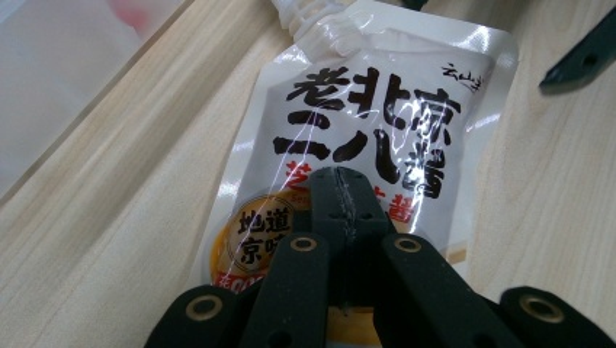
[request] how far away is point [538, 126] from the camera in this shot
(in millimeters)
[reply] About 137 millimetres.
[request] distance from camera to point [458, 116], in millimeters?
[reply] The camera is 107 millimetres from point [458, 116].
[request] Check whether the distance from the camera to point [584, 268] exceeds 200 millimetres. True or false?
[reply] false
[request] Point [315, 148] and point [541, 245]: which of them is farther from the lens?
[reply] The more distant is point [541, 245].
[request] What depth does the camera see point [388, 47] at, in millimeters?
[reply] Depth: 95 millimetres.
[request] What's the z-distance of point [538, 139] from the camera, in millimeters?
[reply] I'd estimate 135 millimetres.
